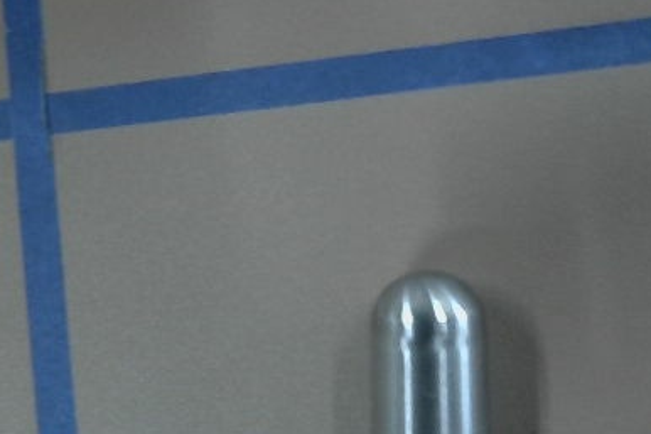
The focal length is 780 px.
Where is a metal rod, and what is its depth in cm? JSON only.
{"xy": [429, 321], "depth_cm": 16.7}
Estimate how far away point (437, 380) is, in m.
0.166
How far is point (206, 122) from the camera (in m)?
0.183
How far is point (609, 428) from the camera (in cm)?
17.1
